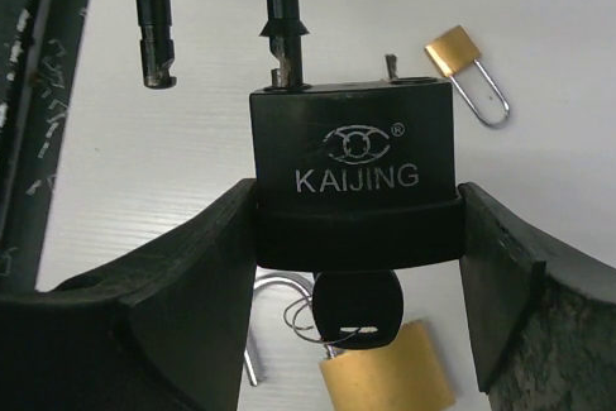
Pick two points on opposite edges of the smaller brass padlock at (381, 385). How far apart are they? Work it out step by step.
Physical span ≈ 6.6 cm
Edge pixels: (334, 406), (439, 361)
Span in the image = √((439 − 334)² + (406 − 361)²) = 114 px
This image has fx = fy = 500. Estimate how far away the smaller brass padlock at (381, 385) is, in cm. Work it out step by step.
Depth = focal length × physical span / span in the image = 500 × 6.6 / 114 = 28.9 cm
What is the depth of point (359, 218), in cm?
12.5
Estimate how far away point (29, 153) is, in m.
0.352
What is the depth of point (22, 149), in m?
0.353
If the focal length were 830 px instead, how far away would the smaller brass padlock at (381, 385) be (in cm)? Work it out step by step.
Depth = focal length × physical span / span in the image = 830 × 6.6 / 114 = 48.1 cm
